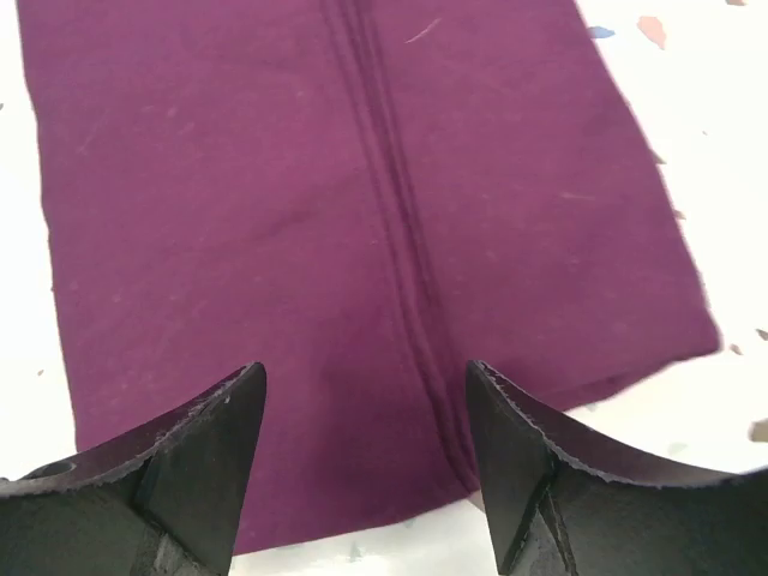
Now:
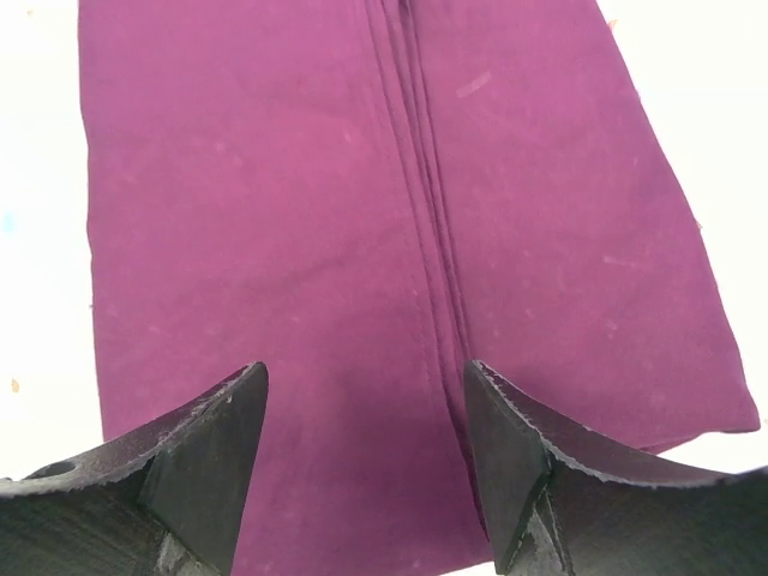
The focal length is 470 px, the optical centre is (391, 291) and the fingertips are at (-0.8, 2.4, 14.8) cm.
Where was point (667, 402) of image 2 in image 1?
[630, 331]
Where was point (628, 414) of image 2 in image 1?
[591, 345]
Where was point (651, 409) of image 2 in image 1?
[614, 339]
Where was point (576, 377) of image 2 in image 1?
[541, 312]
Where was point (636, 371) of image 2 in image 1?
[599, 302]
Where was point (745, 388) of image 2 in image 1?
[707, 310]
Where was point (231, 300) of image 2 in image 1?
[191, 264]
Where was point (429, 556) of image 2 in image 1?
[405, 504]
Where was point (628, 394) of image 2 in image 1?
[591, 325]
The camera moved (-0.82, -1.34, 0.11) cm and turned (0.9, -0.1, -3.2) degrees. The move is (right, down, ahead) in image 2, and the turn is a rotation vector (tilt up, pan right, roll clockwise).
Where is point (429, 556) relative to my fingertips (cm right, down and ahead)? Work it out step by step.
Same point in image 1: (405, 504)
Lens distortion: small
With the camera's turn undone = (405, 504) rotated by (-0.9, 0.1, 3.2) degrees = (394, 513)
Disparity in y = 513 − 556 = -43 px
Pixels from centre = 513 − 291 = 222 px
Depth = (focal length × move down − pixels from centre × move ahead) / disparity = (470 × (-1.34) − 222 × 0.11) / (-43) = (-629.8 − 24.42) / (-43) = -654.22 / (-43) = 15.2 cm
Right of the camera = (x − centre x) × depth / focal length = (429 − 391) × 15.2 / 470 = 1.2 cm
Down from the camera = (y − centre y) × depth / focal length = (556 − 291) × 15.2 / 470 = 8.6 cm
Offset = (right, down, depth) − fingertips = (1.2, 8.6, 15.2) − (-0.8, 2.4, 14.8) = (2.0, 6.2, 0.4) cm
Would the fingertips close on that exact spot? no
